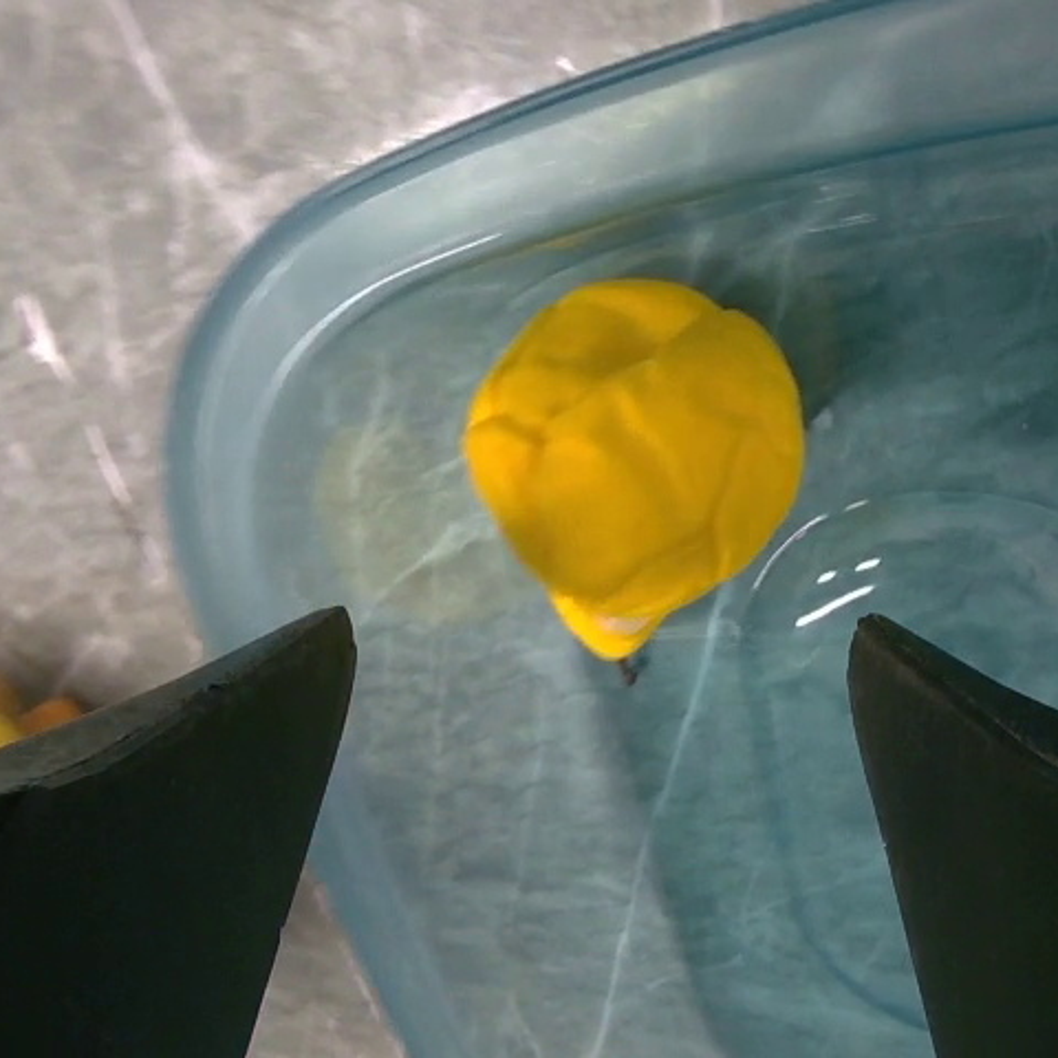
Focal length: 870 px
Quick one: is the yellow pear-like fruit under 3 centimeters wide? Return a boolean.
False
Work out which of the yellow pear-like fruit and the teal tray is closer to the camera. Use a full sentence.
Checking the yellow pear-like fruit against the teal tray, the one with less depth is the yellow pear-like fruit.
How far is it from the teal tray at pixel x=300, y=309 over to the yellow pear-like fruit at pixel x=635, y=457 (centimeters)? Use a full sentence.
The distance separating the teal tray and the yellow pear-like fruit is roughly 12.3 centimeters.
